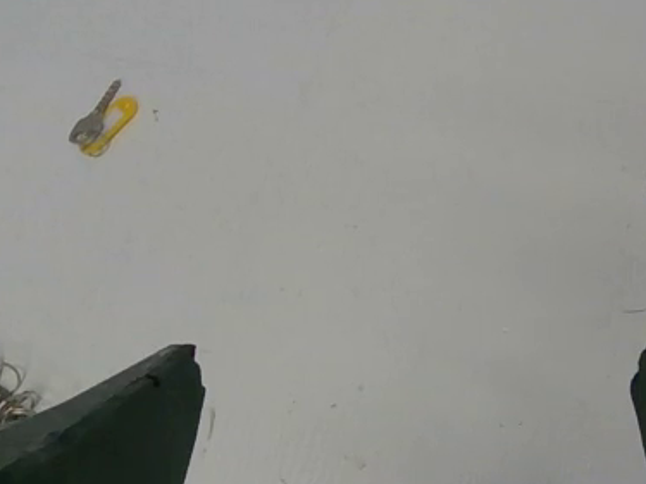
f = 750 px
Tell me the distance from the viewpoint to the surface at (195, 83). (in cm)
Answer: Looks like 50.9 cm.
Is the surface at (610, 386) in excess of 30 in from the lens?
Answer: No
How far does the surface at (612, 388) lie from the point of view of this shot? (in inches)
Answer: Roughly 13.3 in from the viewpoint.
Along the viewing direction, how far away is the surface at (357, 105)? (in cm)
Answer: Roughly 45.6 cm from the viewpoint.
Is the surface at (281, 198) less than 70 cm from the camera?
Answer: Yes
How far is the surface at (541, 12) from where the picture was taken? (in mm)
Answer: Looks like 434 mm.
